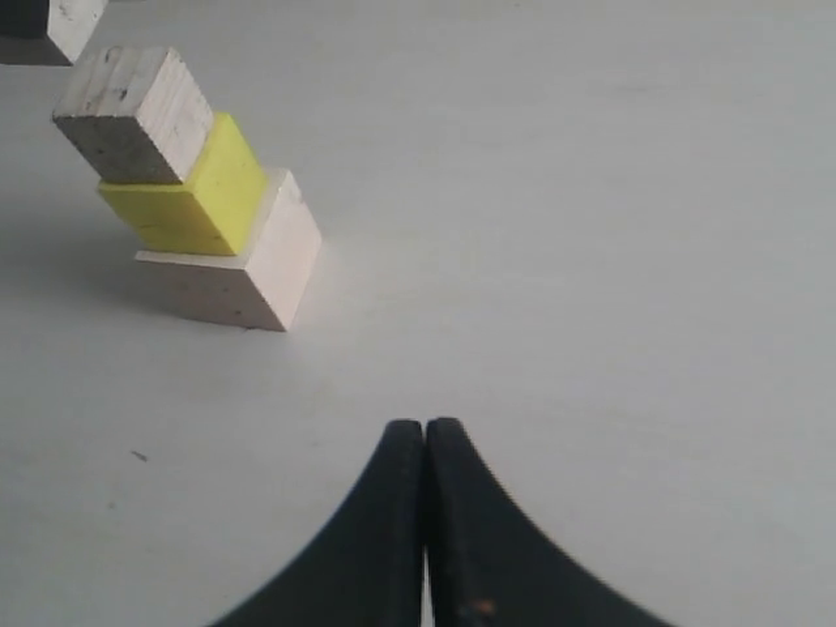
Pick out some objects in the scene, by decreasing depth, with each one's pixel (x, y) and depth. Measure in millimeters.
wooden block: [263, 286]; 410 mm
yellow block: [213, 212]; 363 mm
wooden block: [136, 115]; 305 mm

